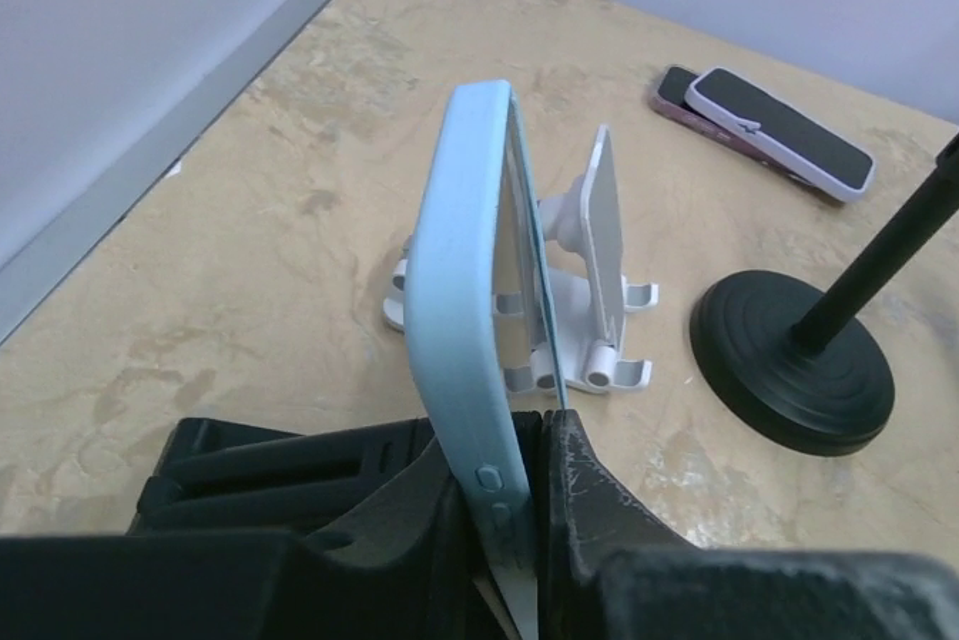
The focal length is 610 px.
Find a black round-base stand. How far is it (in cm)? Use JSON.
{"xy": [811, 398], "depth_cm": 29.5}
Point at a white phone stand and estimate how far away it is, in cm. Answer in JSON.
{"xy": [597, 298], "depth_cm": 23.7}
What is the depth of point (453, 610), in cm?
10.6
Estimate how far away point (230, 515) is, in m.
0.151
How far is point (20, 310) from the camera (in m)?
0.233
